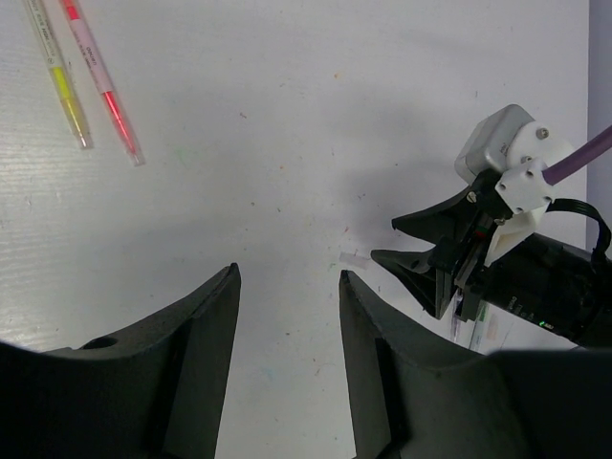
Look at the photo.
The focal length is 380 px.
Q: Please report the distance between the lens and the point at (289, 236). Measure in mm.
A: about 348 millimeters
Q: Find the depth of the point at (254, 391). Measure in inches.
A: about 13.4 inches
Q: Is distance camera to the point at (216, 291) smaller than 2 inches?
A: no
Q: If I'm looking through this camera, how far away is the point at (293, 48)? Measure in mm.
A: about 338 millimeters
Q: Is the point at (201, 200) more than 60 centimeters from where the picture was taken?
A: no
